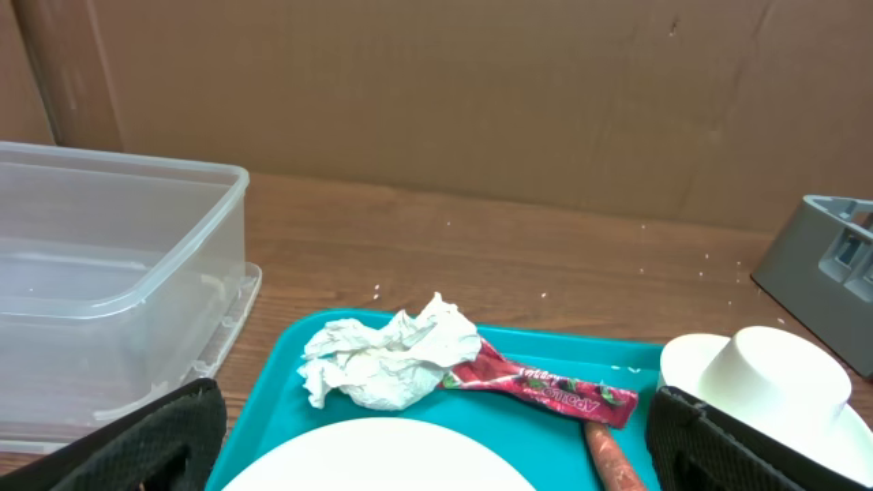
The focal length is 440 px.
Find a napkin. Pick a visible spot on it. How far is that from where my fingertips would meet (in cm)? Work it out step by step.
Where the fingertips would meet: pixel (433, 403), depth ≈ 9.5 cm
Napkin: pixel (386, 363), depth ≈ 27.5 cm
Forward = object depth − fingertip depth = 27.5 − 9.5 = 18.0 cm
Right of the fingertips ≈ -3.1 cm
Down from the fingertips ≈ 3.9 cm
Straight-line distance = √(forward² + right² + down²) = √(18.0² + (-3.1)² + 3.9²) = 18.7 cm
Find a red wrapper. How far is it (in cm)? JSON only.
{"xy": [589, 401], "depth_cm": 28.4}
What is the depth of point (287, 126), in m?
0.584
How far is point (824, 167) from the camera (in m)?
0.586
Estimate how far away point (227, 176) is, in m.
0.342
